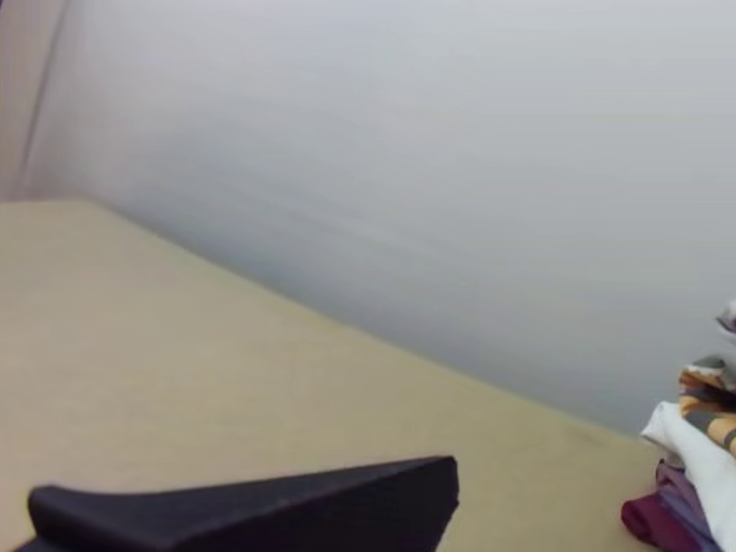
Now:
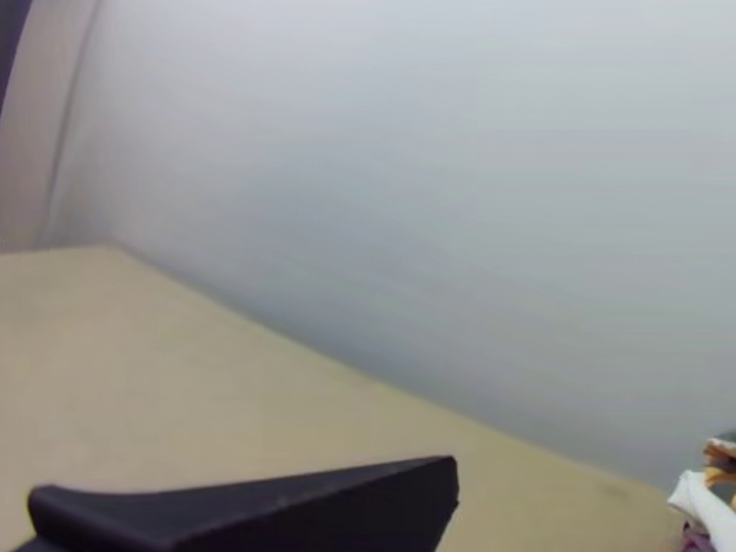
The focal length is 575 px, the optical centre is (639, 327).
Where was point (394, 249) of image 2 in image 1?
[370, 196]
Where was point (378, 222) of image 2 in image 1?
[354, 170]
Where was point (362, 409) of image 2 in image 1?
[333, 352]
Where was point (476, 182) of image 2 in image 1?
[454, 130]
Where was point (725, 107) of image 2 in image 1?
[704, 60]
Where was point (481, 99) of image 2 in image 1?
[462, 48]
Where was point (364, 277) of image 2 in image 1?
[339, 225]
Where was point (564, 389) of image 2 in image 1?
[537, 337]
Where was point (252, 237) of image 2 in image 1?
[228, 188]
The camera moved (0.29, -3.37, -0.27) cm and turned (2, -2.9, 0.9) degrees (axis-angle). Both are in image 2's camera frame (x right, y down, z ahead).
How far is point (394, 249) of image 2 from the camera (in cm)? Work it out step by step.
Same point in image 1: (370, 196)
Lens distortion: too large to triangulate
Depth by eye ≈ 62.0 cm
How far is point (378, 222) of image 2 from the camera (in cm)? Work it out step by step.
Same point in image 1: (354, 170)
Lens distortion: too large to triangulate
Depth by eye ≈ 61.7 cm
